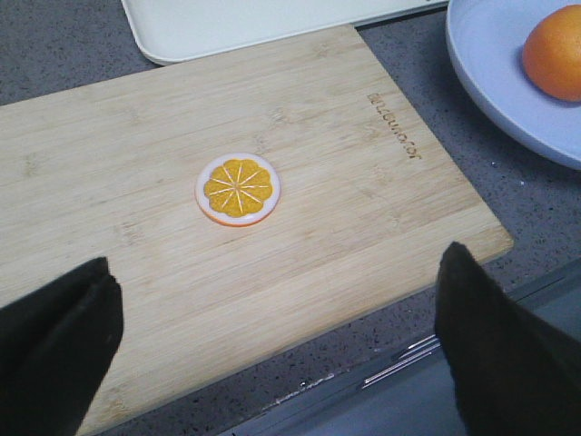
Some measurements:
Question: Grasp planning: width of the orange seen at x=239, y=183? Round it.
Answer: 6 centimeters.

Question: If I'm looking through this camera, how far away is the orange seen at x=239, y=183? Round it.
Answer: 30 centimeters.

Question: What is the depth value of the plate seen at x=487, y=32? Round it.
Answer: 42 centimeters.

